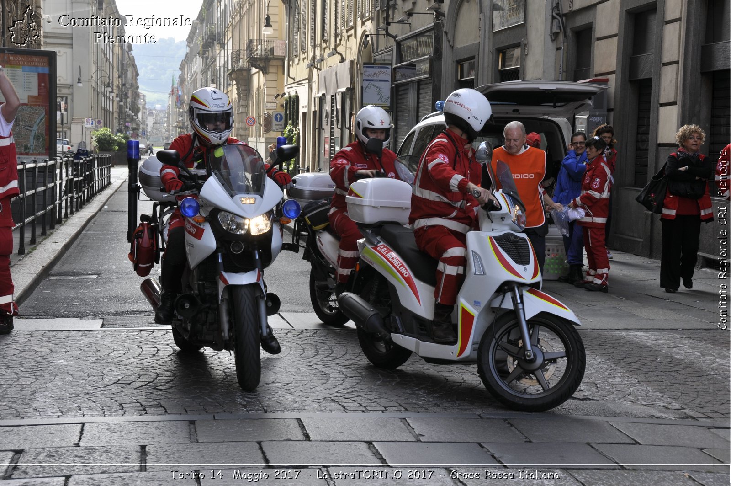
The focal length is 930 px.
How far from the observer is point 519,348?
5.09 m

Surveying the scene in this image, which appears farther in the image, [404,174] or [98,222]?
[98,222]

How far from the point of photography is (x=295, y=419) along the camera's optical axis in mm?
4719

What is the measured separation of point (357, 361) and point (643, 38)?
9650 mm

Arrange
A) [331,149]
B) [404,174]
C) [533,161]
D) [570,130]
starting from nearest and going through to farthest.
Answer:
[404,174] < [533,161] < [570,130] < [331,149]

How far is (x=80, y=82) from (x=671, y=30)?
64.4m

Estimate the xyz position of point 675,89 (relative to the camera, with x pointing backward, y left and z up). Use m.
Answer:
(-12.73, -4.23, 2.09)

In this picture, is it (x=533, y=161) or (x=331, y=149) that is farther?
(x=331, y=149)

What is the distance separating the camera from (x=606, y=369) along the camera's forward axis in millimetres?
6227

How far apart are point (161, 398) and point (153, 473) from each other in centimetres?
136

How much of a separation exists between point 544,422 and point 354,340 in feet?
8.19

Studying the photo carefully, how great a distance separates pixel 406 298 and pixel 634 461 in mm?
1855

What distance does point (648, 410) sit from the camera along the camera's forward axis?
205 inches

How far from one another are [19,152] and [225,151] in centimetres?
1140

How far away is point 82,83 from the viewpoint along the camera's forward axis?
72875 millimetres

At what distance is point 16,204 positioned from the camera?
42.3 feet

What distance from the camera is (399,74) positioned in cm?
2525

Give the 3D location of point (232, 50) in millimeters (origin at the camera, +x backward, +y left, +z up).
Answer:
(-69062, 9865, 14213)

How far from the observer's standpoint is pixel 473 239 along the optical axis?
17.1ft

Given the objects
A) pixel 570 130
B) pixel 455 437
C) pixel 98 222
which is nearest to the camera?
pixel 455 437

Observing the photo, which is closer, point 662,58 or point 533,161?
point 533,161

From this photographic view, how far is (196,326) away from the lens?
561 centimetres

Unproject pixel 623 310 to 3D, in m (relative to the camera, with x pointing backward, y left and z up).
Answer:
(-8.75, -2.42, -0.63)
